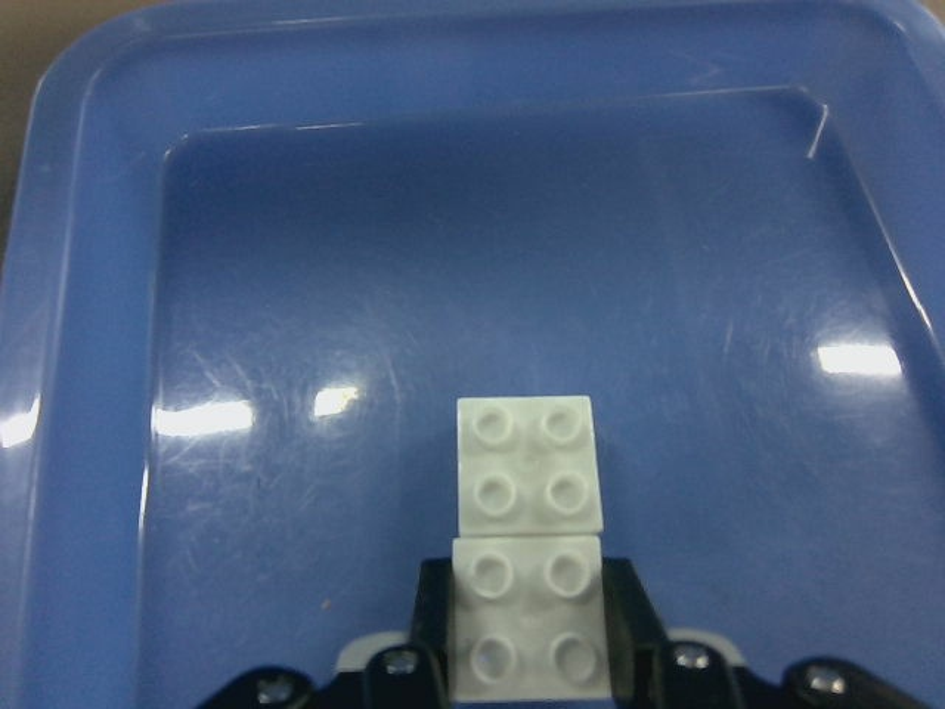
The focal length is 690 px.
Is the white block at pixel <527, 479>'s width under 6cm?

Yes.

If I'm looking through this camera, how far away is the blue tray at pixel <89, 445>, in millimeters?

Somewhere near 158mm.

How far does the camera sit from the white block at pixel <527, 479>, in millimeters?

Maybe 153mm.

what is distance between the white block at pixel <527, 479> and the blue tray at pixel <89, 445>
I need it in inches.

I'd say 4.0in.

